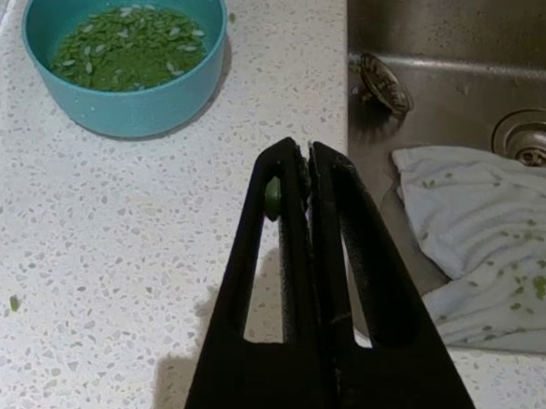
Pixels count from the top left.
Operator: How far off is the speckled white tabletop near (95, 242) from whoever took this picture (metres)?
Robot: Maybe 0.297 meters.
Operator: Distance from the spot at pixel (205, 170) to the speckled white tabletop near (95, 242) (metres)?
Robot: Around 0.068 meters.
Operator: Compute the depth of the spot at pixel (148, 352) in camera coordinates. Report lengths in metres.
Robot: Looks like 0.272 meters.
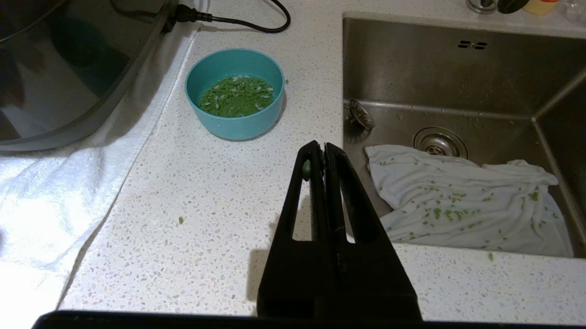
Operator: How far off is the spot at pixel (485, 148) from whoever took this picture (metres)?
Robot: Maybe 0.560 meters.
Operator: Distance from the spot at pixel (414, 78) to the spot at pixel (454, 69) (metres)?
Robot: Around 0.068 meters.
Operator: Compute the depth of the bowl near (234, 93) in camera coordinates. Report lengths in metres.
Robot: Looks like 0.352 meters.
